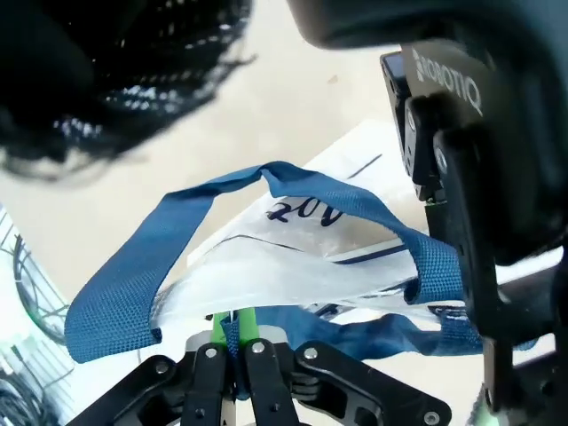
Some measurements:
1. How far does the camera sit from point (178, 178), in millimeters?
343 millimeters.
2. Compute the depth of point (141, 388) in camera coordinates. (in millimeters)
78 millimeters.
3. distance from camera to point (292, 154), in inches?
13.2 inches.
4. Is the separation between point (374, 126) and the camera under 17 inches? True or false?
True.
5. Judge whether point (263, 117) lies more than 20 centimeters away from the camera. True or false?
True.
